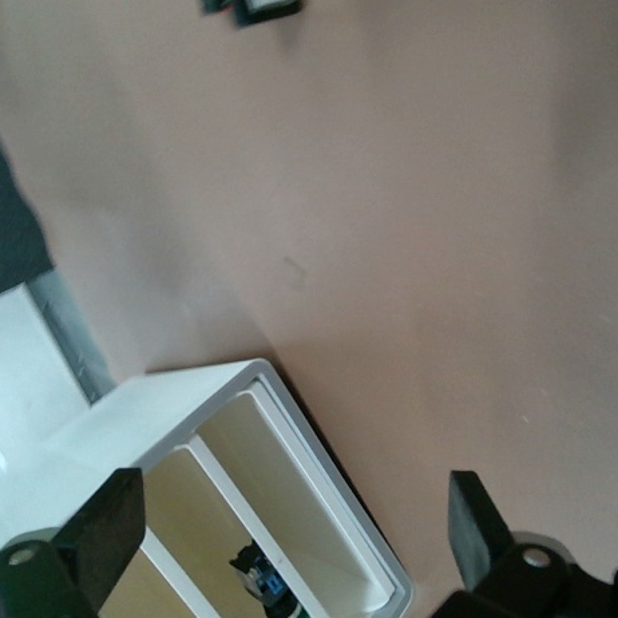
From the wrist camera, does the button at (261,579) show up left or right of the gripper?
left
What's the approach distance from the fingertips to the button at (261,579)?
about 23.7 cm
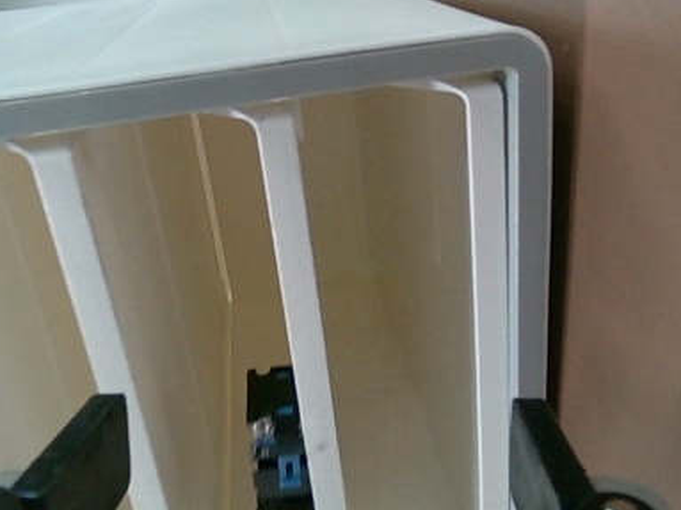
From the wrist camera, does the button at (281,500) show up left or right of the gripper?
left
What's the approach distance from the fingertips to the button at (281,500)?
about 10.4 cm
